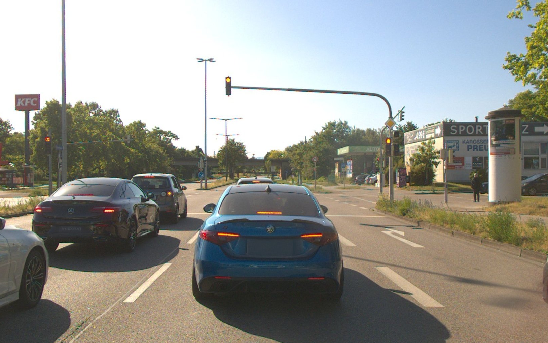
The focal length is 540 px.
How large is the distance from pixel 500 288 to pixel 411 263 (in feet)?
7.47

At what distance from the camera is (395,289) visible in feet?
24.8

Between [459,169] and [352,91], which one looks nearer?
[352,91]

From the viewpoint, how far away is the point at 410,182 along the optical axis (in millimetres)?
57472

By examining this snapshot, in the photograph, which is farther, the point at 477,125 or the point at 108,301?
the point at 477,125

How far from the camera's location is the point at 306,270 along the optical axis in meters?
6.03

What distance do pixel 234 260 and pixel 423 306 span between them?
242 centimetres

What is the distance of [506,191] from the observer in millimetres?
24039

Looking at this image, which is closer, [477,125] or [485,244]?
[485,244]

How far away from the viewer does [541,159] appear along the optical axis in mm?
57610

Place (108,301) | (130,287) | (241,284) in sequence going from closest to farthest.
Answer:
(241,284)
(108,301)
(130,287)

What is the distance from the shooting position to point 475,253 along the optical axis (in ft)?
38.1

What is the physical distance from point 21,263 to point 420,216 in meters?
15.7

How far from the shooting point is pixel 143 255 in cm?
1051

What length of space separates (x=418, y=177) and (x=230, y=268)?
52.7m

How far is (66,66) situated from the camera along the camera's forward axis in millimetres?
27237

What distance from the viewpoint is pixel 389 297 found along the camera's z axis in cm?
715

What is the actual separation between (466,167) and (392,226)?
140ft

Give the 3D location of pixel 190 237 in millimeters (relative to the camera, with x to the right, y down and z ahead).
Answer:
(-2088, 1571, 13562)

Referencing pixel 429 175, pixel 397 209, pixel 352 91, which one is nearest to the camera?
pixel 397 209

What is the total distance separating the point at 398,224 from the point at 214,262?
44.5 feet

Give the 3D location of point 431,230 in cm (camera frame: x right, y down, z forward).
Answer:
(483, 172, 1666)

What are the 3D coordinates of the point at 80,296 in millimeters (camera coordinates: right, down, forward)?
(-2469, 1518, 6911)
